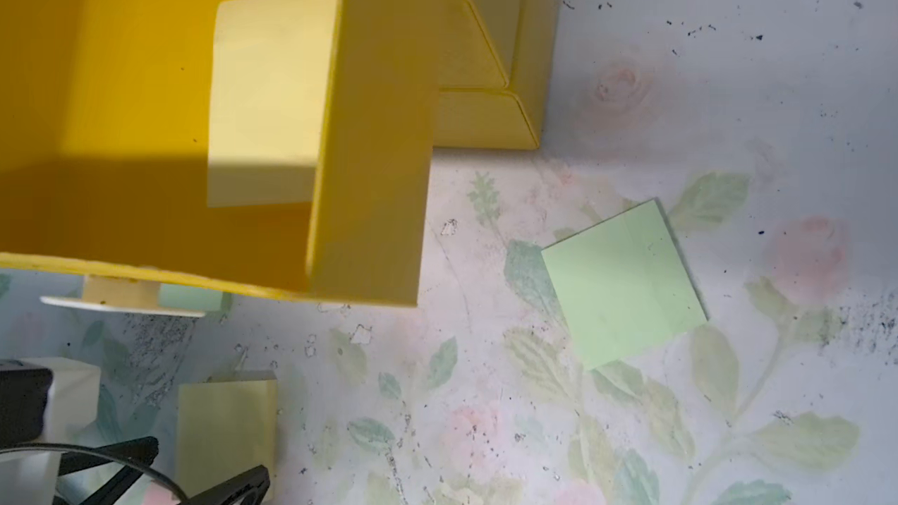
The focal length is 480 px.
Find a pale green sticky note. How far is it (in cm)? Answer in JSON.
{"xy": [616, 269], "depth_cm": 29.4}
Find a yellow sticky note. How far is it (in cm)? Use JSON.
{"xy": [274, 31], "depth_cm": 17.7}
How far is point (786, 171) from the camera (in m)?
0.282
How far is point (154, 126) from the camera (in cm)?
19.6
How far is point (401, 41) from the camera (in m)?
0.140
